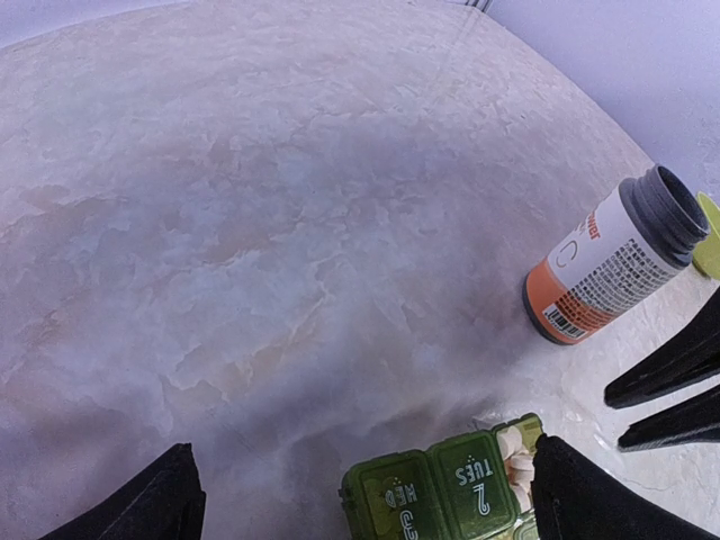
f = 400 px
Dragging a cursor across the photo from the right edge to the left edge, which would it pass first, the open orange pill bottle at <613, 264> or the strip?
the open orange pill bottle
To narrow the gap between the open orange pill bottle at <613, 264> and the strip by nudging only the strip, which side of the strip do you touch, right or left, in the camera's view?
left
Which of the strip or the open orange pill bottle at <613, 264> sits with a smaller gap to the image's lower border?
the strip
